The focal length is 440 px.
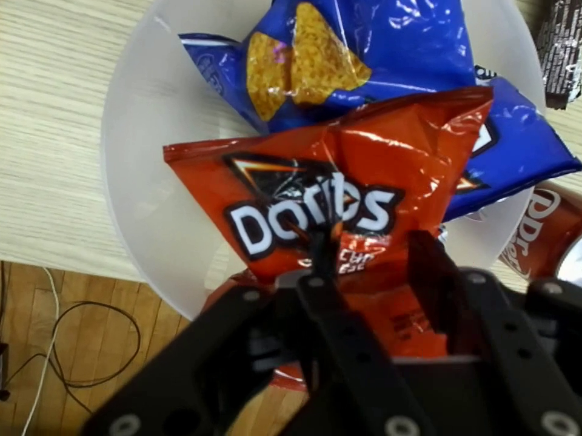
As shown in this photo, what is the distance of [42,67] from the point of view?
0.245 metres

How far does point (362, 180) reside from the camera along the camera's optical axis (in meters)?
0.148

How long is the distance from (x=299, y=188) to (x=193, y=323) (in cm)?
5.9

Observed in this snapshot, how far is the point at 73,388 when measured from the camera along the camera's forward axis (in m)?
1.163

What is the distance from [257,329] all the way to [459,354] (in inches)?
2.07

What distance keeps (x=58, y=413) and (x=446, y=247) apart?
1.280 meters

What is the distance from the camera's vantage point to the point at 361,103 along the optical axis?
16.0cm

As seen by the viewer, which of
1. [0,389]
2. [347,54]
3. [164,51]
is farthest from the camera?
[0,389]

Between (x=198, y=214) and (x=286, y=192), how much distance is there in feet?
0.439

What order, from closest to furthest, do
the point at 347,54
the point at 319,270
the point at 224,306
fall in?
the point at 224,306, the point at 319,270, the point at 347,54

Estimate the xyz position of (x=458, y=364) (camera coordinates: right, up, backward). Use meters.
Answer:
(0.036, -0.032, -0.096)

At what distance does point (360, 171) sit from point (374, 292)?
0.042 meters

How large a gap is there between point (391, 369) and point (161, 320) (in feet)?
3.667

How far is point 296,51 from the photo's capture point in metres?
0.158

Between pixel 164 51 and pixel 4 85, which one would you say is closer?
pixel 164 51

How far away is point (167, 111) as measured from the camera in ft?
0.801

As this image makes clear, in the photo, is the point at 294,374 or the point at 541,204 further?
the point at 541,204

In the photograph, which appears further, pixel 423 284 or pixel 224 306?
pixel 423 284

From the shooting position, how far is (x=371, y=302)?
149mm

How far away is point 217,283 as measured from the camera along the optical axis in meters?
0.258

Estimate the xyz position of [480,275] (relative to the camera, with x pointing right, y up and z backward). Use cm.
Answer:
(5.5, -1.7, -12.9)

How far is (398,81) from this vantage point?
0.162 metres

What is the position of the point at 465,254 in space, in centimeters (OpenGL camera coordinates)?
(9.4, -2.0, -23.9)
